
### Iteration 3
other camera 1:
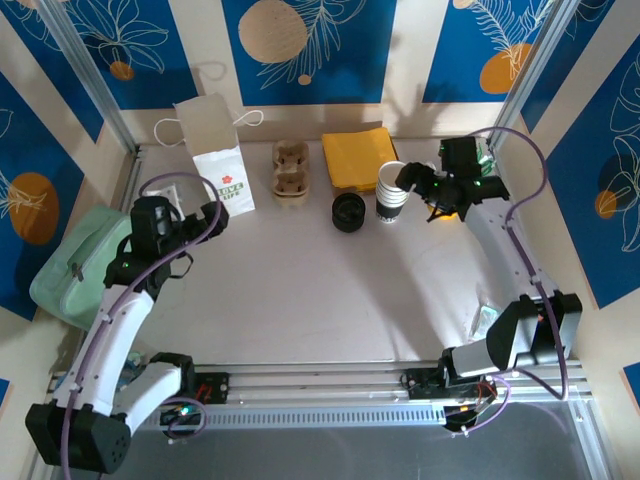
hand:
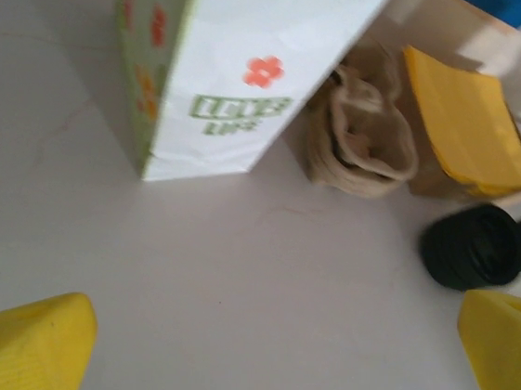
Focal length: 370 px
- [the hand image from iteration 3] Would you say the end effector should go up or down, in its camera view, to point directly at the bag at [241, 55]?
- up

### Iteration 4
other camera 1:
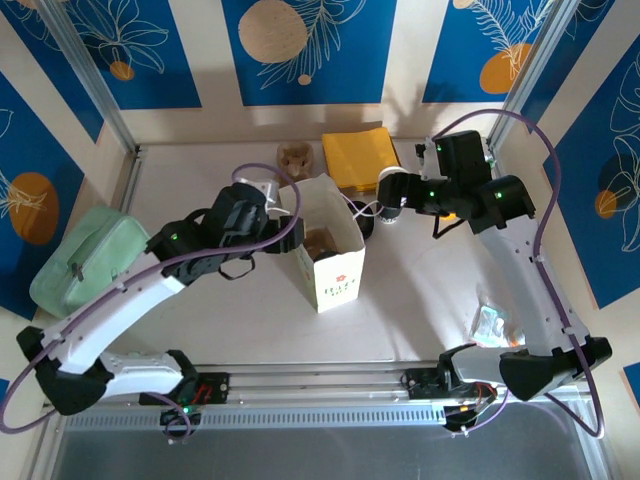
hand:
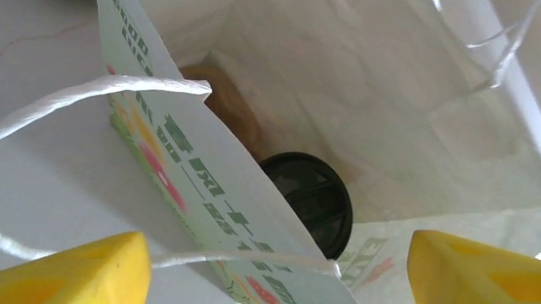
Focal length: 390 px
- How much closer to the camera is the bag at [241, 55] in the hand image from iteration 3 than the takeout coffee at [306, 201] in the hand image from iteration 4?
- 5.9 centimeters
